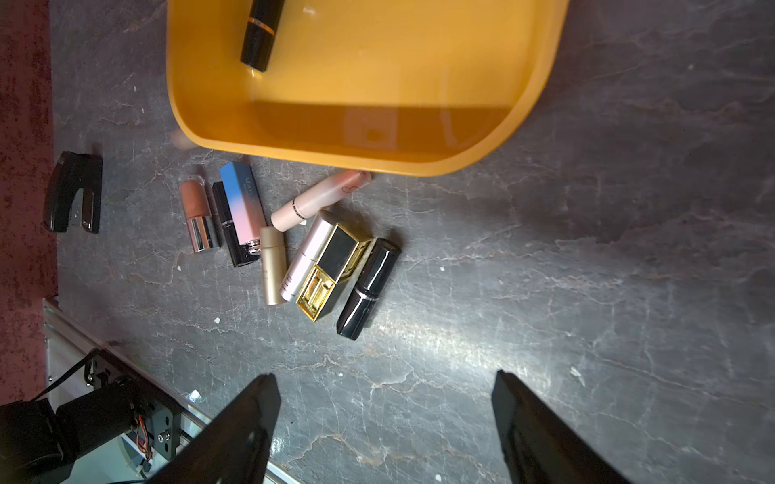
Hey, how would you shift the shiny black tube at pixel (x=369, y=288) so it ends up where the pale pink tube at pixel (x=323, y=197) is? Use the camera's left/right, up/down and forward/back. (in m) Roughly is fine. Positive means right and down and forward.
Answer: (-0.04, -0.06, 0.01)
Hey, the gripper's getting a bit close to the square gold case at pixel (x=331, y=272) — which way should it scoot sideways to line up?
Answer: left
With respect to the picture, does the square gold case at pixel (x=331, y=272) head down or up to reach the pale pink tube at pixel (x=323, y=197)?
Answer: up
